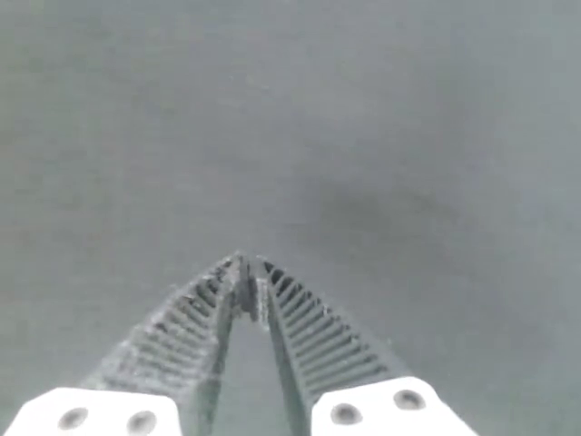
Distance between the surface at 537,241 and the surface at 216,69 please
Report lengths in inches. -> Approximately 7.7 in
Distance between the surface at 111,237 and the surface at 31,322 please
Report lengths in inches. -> Approximately 1.9 in
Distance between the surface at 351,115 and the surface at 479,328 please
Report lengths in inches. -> Approximately 5.2 in
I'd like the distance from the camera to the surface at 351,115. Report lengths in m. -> Approximately 0.211 m
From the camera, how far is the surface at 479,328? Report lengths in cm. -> Approximately 22.3 cm
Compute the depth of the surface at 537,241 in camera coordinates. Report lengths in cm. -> Approximately 23.1 cm
